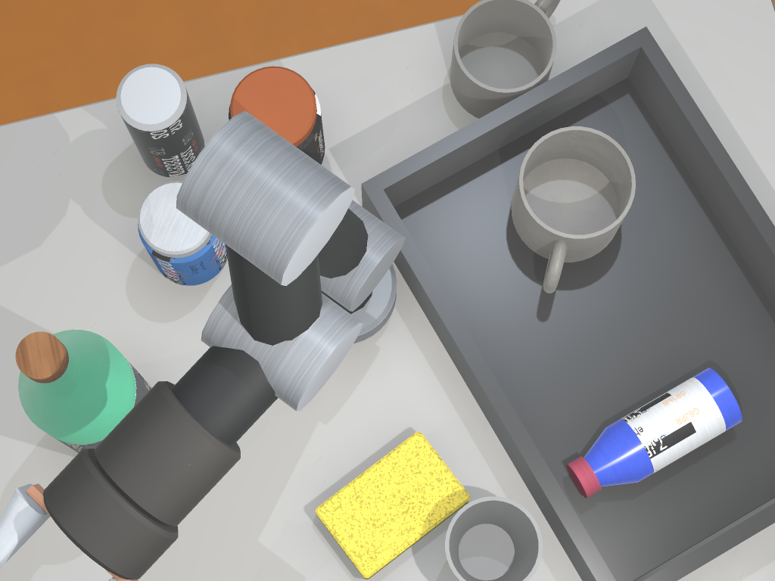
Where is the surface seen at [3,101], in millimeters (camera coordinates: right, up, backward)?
(-499, 245, -2158)

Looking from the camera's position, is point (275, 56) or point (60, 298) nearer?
point (60, 298)

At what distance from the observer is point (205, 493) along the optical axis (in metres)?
0.992

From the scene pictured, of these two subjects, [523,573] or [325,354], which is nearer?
[325,354]

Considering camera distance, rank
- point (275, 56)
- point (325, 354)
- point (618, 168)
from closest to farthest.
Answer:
1. point (325, 354)
2. point (618, 168)
3. point (275, 56)

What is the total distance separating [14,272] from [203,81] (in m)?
0.222

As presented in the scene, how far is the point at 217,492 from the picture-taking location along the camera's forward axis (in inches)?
51.69

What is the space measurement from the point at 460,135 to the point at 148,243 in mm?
256

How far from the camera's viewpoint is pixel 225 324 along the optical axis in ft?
3.186

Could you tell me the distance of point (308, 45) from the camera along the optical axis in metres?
2.175

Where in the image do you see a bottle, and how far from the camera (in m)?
[76, 386], 1.089 m

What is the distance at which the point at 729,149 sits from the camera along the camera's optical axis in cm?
137.3

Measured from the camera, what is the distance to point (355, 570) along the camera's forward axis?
1301 millimetres

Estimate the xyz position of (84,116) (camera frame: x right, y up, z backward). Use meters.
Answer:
(-0.251, 0.145, -1.378)

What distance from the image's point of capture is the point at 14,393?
4.361 feet

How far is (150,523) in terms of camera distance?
970mm

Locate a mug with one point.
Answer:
[571, 197]

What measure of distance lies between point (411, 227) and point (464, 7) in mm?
895

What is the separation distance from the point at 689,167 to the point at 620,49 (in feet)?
0.390
